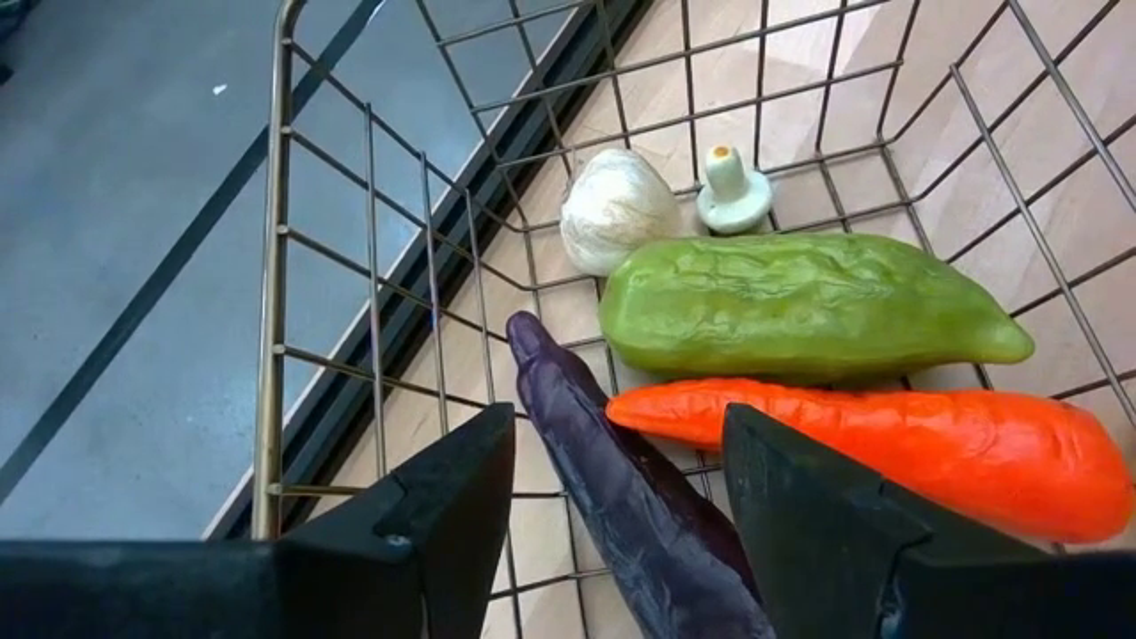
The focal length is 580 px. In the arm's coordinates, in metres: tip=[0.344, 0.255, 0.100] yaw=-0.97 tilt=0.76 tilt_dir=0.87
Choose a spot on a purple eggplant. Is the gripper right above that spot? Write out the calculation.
Purple eggplant: at (622, 471)
Spot straight below the gripper: (665, 473)
Offset right in the picture ≈ -0.012 m
Offset up in the picture ≈ 0.001 m
Picture right, in the arm's axes = (cos(yaw), sin(yaw)) = (cos(-0.97), sin(-0.97)) = (0.565, -0.825)
Picture up, in the arm's axes = (-sin(yaw), cos(yaw)) = (0.825, 0.565)
Move = offset right × picture right + offset up × picture up = -0.012 × (0.565, -0.825) + 0.001 × (0.825, 0.565) = (-0.006, 0.010) m
Goal = tip + move = (0.344, 0.255) + (-0.006, 0.010) = (0.338, 0.265) m
Length of the move = √((-0.006)² + 0.010²) = 0.012 m
Lined up (within 0.02 m)? 0.012 < 0.02, so yes
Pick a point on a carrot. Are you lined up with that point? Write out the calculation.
Carrot: at (888, 442)
Spot straight below the gripper: (665, 473)
Offset right in the picture ≈ 0.064 m
Offset up in the picture ≈ 0.007 m
Picture right, in the arm's axes = (cos(yaw), sin(yaw)) = (cos(-0.97), sin(-0.97)) = (0.565, -0.825)
Picture up, in the arm's axes = (-sin(yaw), cos(yaw)) = (0.825, 0.565)
Move = offset right × picture right + offset up × picture up = 0.064 × (0.565, -0.825) + 0.007 × (0.825, 0.565) = (0.042, -0.049) m
Goal = tip + move = (0.344, 0.255) + (0.042, -0.049) = (0.386, 0.206) m
Length of the move = √(0.042² + (-0.049)²) = 0.065 m
Lined up (within 0.02 m)? 0.065 ≥ 0.02, so no
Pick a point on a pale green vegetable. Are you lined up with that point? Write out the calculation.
Pale green vegetable: at (799, 311)
Spot straight below the gripper: (665, 473)
Offset right in the picture ≈ 0.044 m
Offset up in the picture ≈ 0.044 m
Picture right, in the arm's axes = (cos(yaw), sin(yaw)) = (cos(-0.97), sin(-0.97)) = (0.565, -0.825)
Picture up, in the arm's axes = (-sin(yaw), cos(yaw)) = (0.825, 0.565)
Move = offset right × picture right + offset up × picture up = 0.044 × (0.565, -0.825) + 0.044 × (0.825, 0.565) = (0.061, -0.011) m
Goal = tip + move = (0.344, 0.255) + (0.061, -0.011) = (0.405, 0.244) m
Length of the move = √(0.061² + (-0.011)²) = 0.062 m
Lined up (within 0.02 m)? 0.062 ≥ 0.02, so no
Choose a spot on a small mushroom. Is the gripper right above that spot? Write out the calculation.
Small mushroom: at (733, 187)
Spot straight below the gripper: (665, 473)
Offset right in the picture ≈ 0.031 m
Offset up in the picture ≈ 0.105 m
Picture right, in the arm's axes = (cos(yaw), sin(yaw)) = (cos(-0.97), sin(-0.97)) = (0.565, -0.825)
Picture up, in the arm's axes = (-sin(yaw), cos(yaw)) = (0.825, 0.565)
Move = offset right × picture right + offset up × picture up = 0.031 × (0.565, -0.825) + 0.105 × (0.825, 0.565) = (0.104, 0.034) m
Goal = tip + move = (0.344, 0.255) + (0.104, 0.034) = (0.448, 0.289) m
Length of the move = √(0.104² + 0.034²) = 0.109 m
Lined up (within 0.02 m)? 0.109 ≥ 0.02, so no
